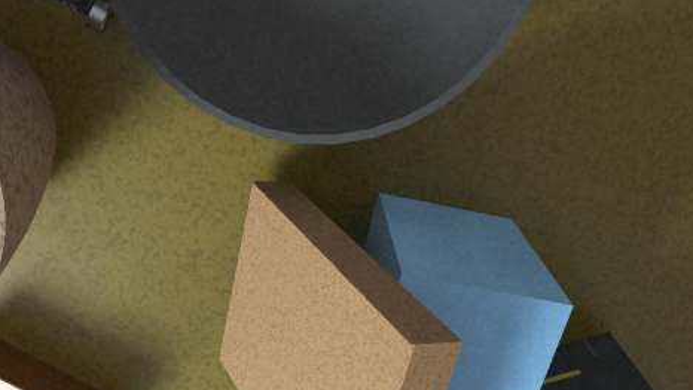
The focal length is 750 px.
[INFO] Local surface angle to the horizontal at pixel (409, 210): 90°
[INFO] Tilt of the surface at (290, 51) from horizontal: 32°
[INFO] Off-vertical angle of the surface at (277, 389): 25°
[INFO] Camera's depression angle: 71°
